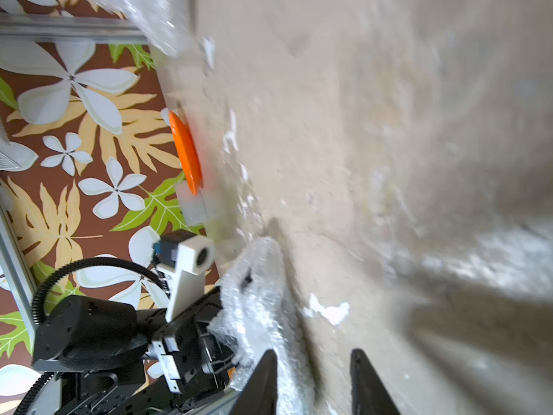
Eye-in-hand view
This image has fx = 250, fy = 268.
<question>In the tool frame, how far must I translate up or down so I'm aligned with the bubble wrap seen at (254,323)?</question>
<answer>The up/down move of the end effector in its own frame that lines it up with the bubble wrap seen at (254,323) is 5.6 centimetres down.</answer>
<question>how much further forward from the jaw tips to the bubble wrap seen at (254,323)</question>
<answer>7.0 centimetres or so.</answer>
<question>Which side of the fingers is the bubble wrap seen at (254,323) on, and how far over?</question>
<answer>For the bubble wrap seen at (254,323): 4.2 centimetres to the left.</answer>
